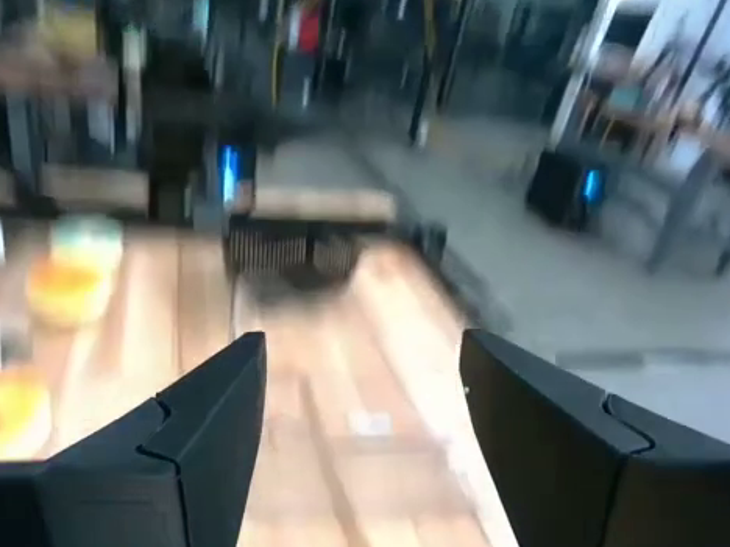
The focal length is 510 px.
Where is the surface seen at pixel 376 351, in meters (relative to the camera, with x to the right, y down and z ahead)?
(0.012, 0.085, 0.559)

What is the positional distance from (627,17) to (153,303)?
4362 millimetres

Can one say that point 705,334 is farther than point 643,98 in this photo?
No

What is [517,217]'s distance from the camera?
3592mm

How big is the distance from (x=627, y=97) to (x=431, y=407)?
141.95 inches

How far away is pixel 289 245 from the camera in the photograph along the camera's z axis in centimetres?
68.2

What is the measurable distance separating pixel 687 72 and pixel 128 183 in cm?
383.2

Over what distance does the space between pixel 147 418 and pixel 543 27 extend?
219.45 inches

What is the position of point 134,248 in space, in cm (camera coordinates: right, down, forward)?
(-30.1, -3.3, 64.2)

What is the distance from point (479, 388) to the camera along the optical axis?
9.8 cm

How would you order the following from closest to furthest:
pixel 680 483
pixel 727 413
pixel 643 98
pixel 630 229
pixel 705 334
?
pixel 680 483 → pixel 727 413 → pixel 705 334 → pixel 643 98 → pixel 630 229

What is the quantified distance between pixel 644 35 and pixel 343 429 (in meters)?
4.233

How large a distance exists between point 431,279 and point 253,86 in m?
0.351

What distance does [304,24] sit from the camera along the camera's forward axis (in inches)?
158.17

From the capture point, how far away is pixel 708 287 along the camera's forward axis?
3108mm

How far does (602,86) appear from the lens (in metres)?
3.716

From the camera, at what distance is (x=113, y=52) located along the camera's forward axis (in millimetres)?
1572

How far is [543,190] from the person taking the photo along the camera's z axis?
357.7 centimetres

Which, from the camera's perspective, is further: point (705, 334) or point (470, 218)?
point (470, 218)

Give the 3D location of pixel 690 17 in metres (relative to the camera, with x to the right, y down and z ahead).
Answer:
(2.241, -1.769, 3.634)

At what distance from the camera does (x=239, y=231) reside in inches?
27.39

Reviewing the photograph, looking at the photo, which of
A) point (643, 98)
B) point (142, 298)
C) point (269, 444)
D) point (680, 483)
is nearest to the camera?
point (680, 483)
